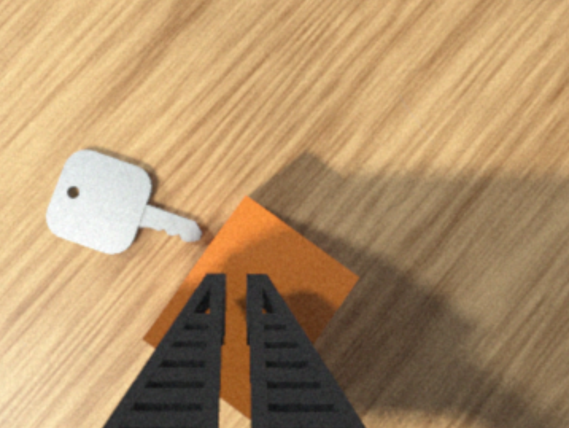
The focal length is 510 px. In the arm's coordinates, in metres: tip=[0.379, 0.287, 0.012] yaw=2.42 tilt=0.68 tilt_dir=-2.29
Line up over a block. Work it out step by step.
Block: pixel (290, 271)
Going straight down, the gripper lands at: (236, 278)
Offset right in the image ≈ 0.014 m
Offset up in the image ≈ 0.001 m
Image right, in the arm's axes = (cos(yaw), sin(yaw)) = (cos(2.42), sin(2.42)) = (-0.751, 0.661)
Image up, in the arm's axes = (-sin(yaw), cos(yaw)) = (-0.661, -0.751)
Move = offset right × image right + offset up × image up = 0.014 × (-0.751, 0.661) + 0.001 × (-0.661, -0.751) = (-0.011, 0.009) m
New position = tip + move = (0.379, 0.287) + (-0.011, 0.009) = (0.368, 0.296) m
Distance to move = √((-0.011)² + 0.009²) = 0.014 m
Lined up already (within 0.02 m)? 0.014 < 0.02, so yes
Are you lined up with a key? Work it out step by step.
Key: pixel (108, 204)
Going straight down, the gripper lands at: (236, 278)
Offset right in the image ≈ -0.039 m
Offset up in the image ≈ 0.018 m
Image right, in the arm's axes = (cos(yaw), sin(yaw)) = (cos(2.42), sin(2.42)) = (-0.751, 0.661)
Image up, in the arm's axes = (-sin(yaw), cos(yaw)) = (-0.661, -0.751)
Move = offset right × image right + offset up × image up = -0.039 × (-0.751, 0.661) + 0.018 × (-0.661, -0.751) = (0.017, -0.039) m
New position = tip + move = (0.379, 0.287) + (0.017, -0.039) = (0.396, 0.248) m
Distance to move = √(0.017² + (-0.039)²) = 0.043 m
Lined up (within 0.02 m)? 0.043 ≥ 0.02, so no
